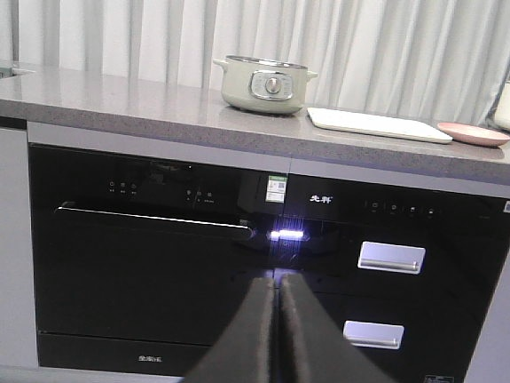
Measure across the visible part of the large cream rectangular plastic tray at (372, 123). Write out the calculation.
Actual size ~ 38.2 cm
Edge pixels: (310, 116), (444, 133)
Size in pixels = sqrt((444 - 310)**2 + (133 - 116)**2) = 135 px
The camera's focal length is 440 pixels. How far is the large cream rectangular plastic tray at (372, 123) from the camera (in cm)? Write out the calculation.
Distance = focal length * actual size / size in pixels = 440 * 38.2 / 135 = 124.5 cm
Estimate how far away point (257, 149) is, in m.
1.01
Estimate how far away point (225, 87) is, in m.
1.23
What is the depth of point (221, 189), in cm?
104.3
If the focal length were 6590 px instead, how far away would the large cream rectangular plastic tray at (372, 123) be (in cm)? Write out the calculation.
Distance = focal length * actual size / size in pixels = 6590 * 38.2 / 135 = 1864.7 cm
